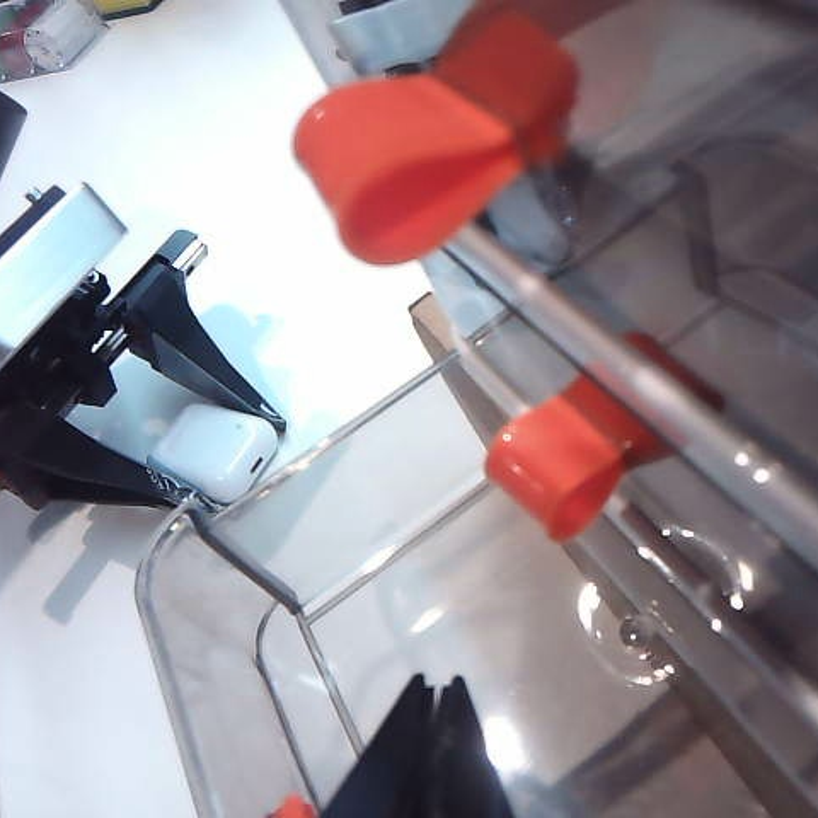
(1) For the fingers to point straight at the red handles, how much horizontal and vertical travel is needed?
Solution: Move the gripper 1.4 cm right and 2.6 cm up.
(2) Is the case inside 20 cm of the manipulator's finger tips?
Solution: No
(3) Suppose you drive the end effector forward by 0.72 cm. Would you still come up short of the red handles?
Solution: Yes
